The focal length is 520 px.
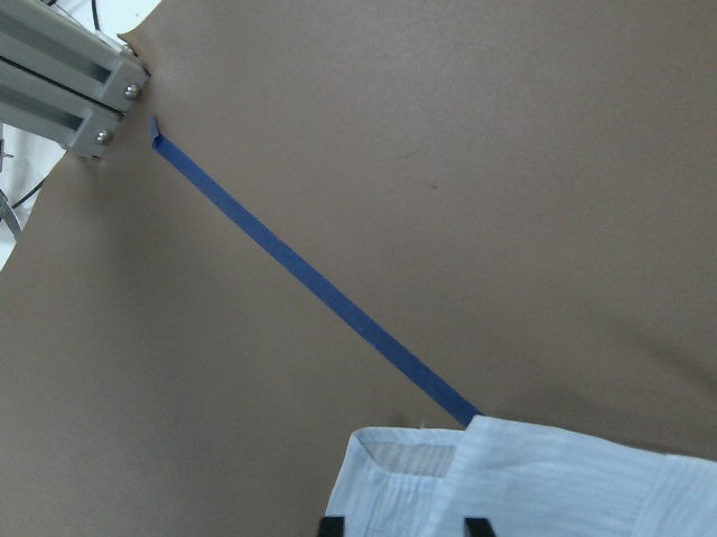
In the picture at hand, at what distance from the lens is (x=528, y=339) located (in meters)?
0.226

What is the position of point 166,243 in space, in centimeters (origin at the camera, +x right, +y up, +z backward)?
(-11.4, 1.4, -30.6)

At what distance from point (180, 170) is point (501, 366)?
211 millimetres

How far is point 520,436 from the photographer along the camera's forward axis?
22.2 cm

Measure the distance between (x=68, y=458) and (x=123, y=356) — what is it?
2.97 inches

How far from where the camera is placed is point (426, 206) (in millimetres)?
247

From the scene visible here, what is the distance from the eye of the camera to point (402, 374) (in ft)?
0.805

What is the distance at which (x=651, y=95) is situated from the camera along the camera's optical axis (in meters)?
0.216

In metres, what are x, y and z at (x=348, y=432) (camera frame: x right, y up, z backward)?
(-0.005, -0.081, -0.252)

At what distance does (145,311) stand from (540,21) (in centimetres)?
26.1

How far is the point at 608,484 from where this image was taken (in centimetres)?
20.7

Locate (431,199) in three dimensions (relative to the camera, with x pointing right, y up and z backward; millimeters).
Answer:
(34, 32, -247)

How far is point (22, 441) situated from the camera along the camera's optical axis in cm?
33.4

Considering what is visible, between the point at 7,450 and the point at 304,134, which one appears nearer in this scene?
the point at 304,134

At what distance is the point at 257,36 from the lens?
296mm

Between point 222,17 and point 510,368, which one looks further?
point 222,17

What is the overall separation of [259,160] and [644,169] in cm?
18.9

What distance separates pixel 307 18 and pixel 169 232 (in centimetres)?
14.5

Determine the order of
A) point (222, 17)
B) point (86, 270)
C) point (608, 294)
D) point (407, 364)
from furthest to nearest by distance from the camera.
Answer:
point (86, 270) > point (222, 17) > point (407, 364) > point (608, 294)

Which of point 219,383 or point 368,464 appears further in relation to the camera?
point 219,383

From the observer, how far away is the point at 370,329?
0.253 m

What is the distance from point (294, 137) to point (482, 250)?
11.9cm

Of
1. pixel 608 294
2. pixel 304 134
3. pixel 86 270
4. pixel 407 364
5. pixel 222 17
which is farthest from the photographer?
pixel 86 270
